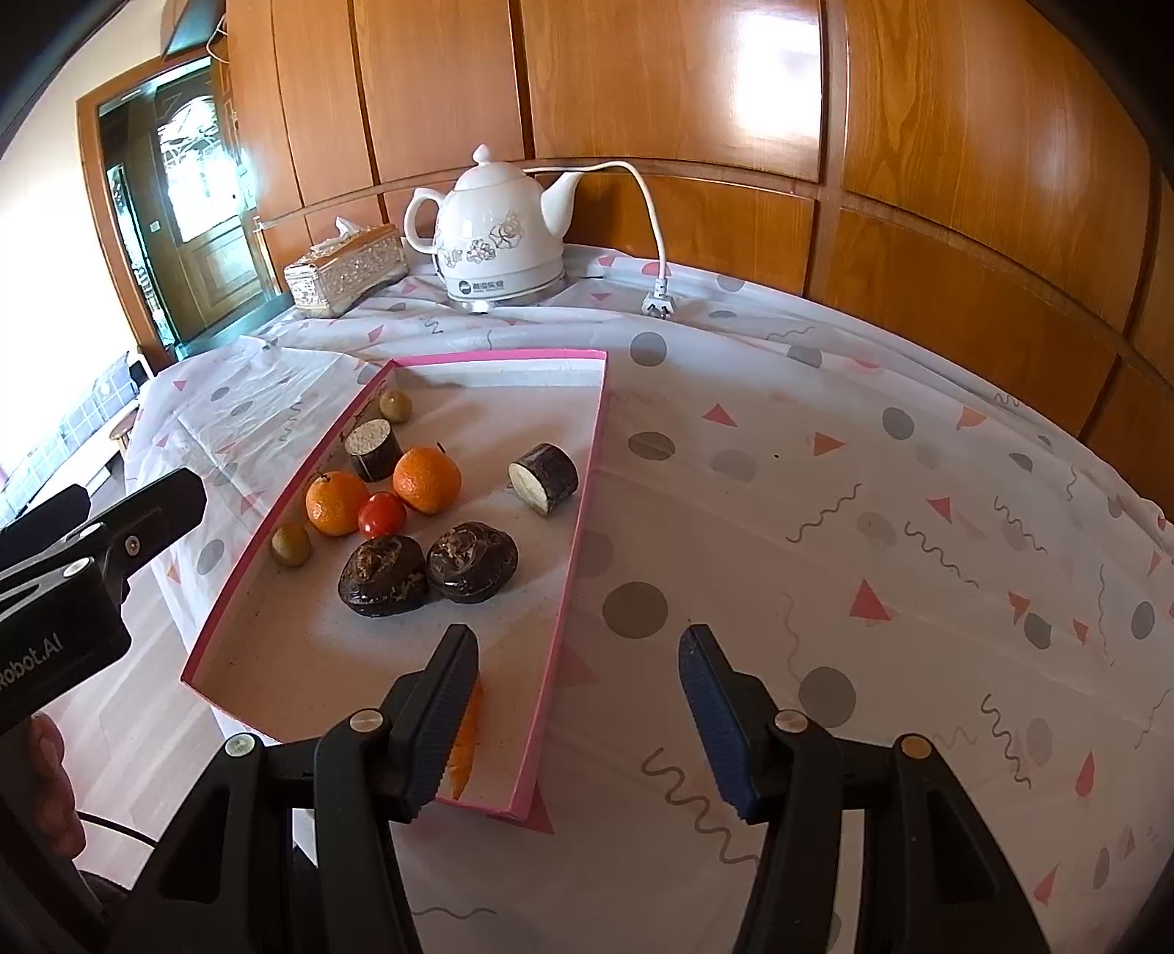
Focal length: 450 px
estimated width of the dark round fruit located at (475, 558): 0.042 m.
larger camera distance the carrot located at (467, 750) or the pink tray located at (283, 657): The pink tray.
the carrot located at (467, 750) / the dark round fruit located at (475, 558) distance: 0.086 m.
